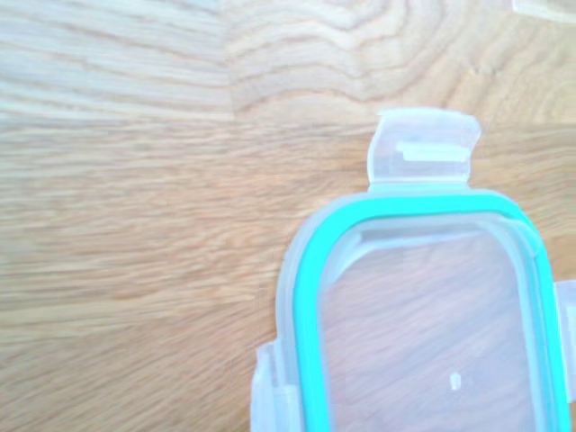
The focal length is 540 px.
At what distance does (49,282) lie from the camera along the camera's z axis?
0.121m

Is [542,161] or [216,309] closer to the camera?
[216,309]

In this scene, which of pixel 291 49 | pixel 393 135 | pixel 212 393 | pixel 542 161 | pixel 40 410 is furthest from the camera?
pixel 542 161

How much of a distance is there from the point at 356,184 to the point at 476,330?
7.4 centimetres

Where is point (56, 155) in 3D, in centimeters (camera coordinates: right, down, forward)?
(-5.6, -1.5, 12.6)

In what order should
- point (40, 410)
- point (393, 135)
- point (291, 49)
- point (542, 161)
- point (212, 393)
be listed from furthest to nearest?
point (542, 161) → point (393, 135) → point (291, 49) → point (212, 393) → point (40, 410)

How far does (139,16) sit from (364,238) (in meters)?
0.093

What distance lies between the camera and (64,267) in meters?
0.123

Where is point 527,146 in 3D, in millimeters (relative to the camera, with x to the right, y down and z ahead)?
(101, -32, 237)

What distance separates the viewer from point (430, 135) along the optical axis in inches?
7.94

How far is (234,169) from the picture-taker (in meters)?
0.152

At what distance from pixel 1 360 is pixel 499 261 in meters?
0.174

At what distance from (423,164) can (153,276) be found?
0.109m

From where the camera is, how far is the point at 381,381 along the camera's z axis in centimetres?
17.2

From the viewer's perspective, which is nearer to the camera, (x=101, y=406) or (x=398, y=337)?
(x=101, y=406)

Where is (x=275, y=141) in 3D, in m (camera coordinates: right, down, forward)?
(-0.006, -0.023, 0.162)

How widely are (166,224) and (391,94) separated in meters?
0.098

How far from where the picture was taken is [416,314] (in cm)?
18.5

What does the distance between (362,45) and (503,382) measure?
135mm

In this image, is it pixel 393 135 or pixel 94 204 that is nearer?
pixel 94 204

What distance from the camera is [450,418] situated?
188 mm

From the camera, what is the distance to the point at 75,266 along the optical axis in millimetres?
125

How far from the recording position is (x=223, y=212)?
0.487ft
